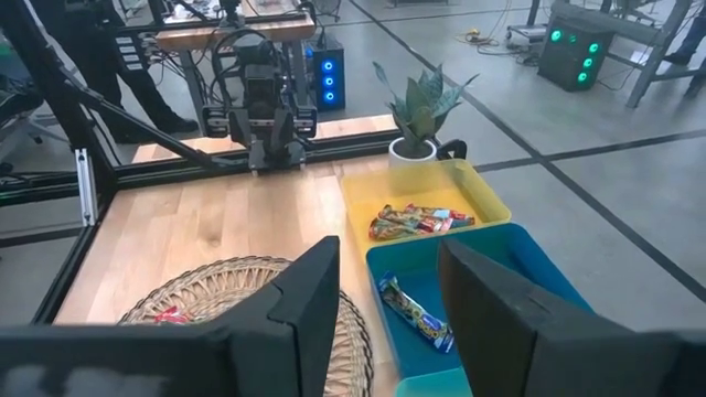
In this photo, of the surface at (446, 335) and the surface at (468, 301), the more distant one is the surface at (446, 335).
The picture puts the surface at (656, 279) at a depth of 1.58 meters.
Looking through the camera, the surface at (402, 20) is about 5.21 meters away.
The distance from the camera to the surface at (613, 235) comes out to 1.80 meters.
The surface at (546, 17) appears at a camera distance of 4.47 meters.
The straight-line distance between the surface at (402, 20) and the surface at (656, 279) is 4.74 meters.
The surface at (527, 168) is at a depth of 2.29 meters.
